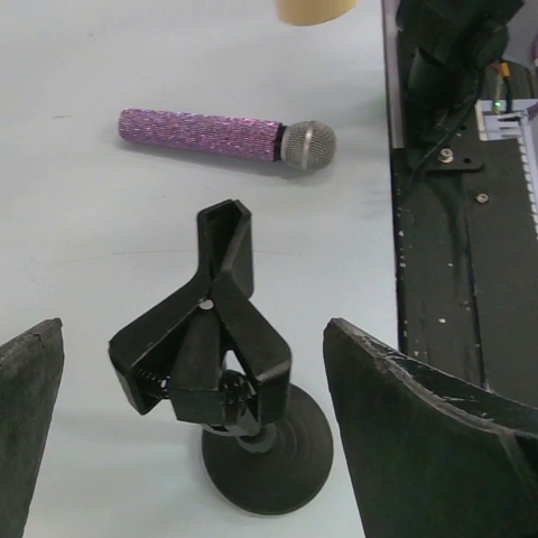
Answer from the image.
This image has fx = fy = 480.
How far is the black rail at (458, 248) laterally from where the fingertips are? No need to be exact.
right 24cm
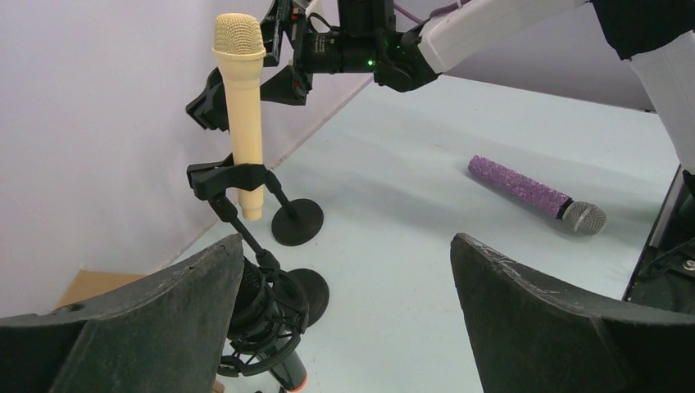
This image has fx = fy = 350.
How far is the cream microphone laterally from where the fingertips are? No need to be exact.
left 11cm
